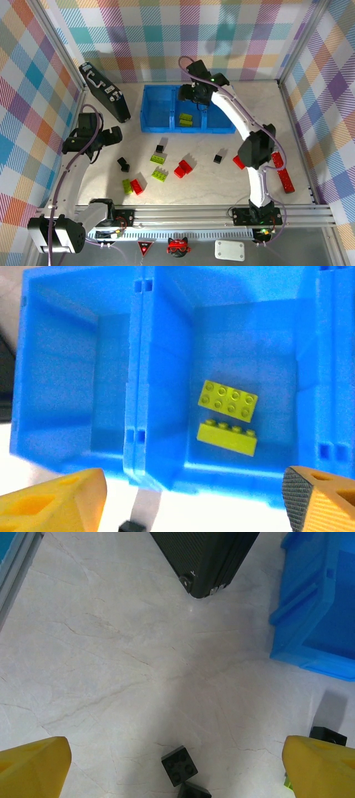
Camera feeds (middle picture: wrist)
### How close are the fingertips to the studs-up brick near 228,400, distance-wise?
~8 in.

